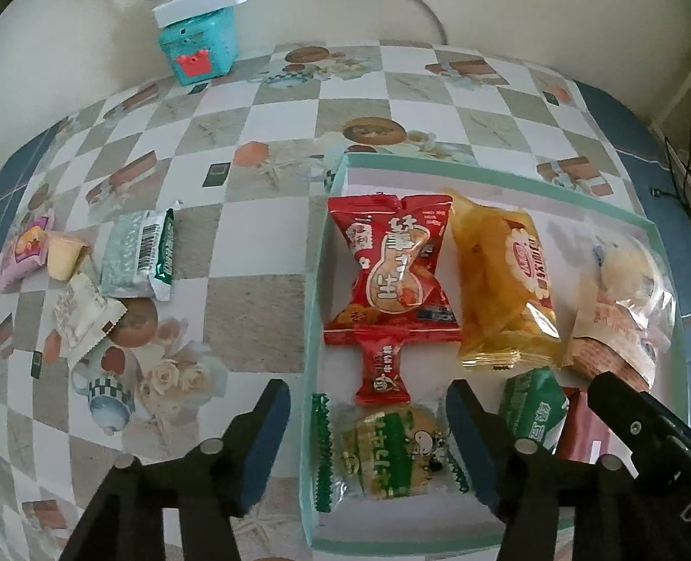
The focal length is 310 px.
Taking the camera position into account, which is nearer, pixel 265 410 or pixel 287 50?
pixel 265 410

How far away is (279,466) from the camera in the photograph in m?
0.149

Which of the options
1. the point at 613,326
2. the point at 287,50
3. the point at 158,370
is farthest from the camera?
the point at 287,50

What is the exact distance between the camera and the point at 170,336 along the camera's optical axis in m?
0.179

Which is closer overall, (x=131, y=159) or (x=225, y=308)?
(x=225, y=308)

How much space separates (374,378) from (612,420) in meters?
0.116

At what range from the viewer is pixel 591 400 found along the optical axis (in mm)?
93

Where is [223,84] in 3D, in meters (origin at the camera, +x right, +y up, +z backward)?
(-0.142, 0.226, -0.287)

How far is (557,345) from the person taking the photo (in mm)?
141

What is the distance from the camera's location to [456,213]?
0.558ft

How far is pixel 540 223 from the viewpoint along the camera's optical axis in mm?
204

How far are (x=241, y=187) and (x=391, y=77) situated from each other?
20.0 centimetres

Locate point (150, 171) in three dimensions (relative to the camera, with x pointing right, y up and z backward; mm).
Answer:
(-180, 103, -236)

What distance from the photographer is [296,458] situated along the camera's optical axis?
15.1 centimetres

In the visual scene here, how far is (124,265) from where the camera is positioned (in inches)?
6.76

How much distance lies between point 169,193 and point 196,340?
0.426 feet

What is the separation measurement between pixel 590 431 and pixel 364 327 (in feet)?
0.481

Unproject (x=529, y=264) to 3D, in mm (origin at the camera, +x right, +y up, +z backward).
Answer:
(94, 10, -141)

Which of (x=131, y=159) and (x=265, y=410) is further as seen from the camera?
(x=131, y=159)

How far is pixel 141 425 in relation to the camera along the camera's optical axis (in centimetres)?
15.6

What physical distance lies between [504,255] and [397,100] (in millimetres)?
202

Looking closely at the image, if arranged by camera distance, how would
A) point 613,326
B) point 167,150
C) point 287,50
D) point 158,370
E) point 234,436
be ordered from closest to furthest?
point 234,436 < point 613,326 < point 158,370 < point 167,150 < point 287,50

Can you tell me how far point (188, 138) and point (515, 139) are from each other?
1.008 feet
